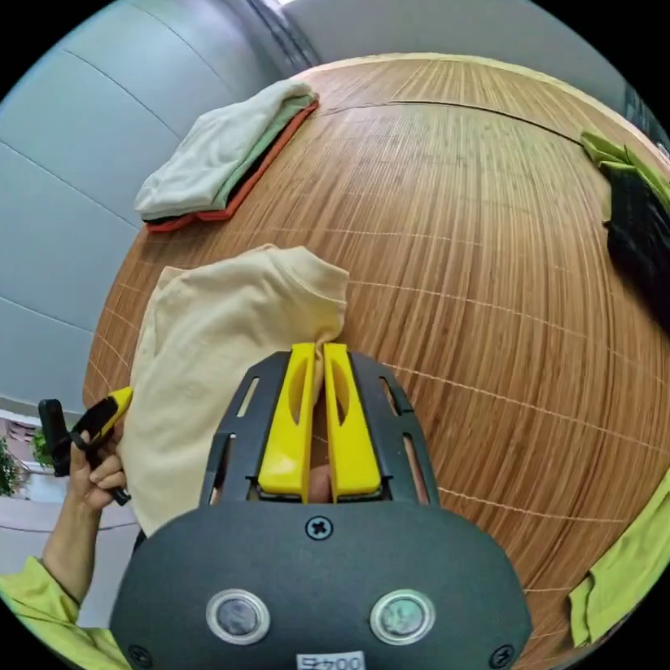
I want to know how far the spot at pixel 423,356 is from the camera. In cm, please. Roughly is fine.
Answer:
That's 20 centimetres.
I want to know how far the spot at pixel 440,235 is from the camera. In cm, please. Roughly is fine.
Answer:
That's 23 centimetres.
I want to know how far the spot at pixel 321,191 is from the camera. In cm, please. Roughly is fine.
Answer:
That's 33 centimetres.
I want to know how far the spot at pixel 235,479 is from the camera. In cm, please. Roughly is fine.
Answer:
That's 6 centimetres.
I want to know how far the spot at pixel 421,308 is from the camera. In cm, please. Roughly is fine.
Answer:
That's 21 centimetres.
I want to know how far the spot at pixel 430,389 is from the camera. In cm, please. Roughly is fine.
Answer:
That's 19 centimetres.
